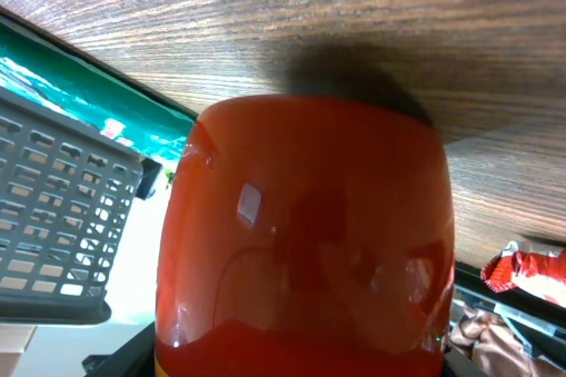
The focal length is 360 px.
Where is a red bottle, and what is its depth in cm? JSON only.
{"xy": [306, 288], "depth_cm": 6.3}
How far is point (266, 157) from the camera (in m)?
0.065
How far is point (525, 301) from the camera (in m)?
0.263
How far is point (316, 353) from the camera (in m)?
0.062
